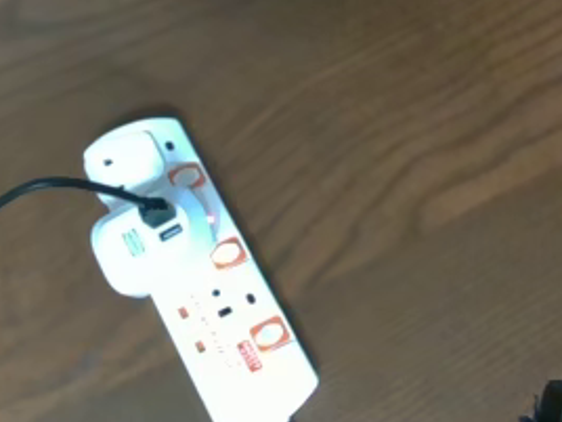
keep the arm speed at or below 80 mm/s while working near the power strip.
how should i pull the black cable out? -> grip it by the connector at its end and pull straight out while holding the adapter steady, rather than tugging on the cord.
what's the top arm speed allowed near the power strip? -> 80 mm/s
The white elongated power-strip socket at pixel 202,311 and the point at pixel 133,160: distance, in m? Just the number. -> 0.103
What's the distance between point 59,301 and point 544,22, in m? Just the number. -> 0.362
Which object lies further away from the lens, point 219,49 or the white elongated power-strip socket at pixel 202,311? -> point 219,49
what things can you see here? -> there's a white power strip with white plugs in it and a black cable, all on a brown wood-grain surface, plus a bit of something dark in the bottom right corner.
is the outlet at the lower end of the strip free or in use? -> it's free, with nothing plugged into it.
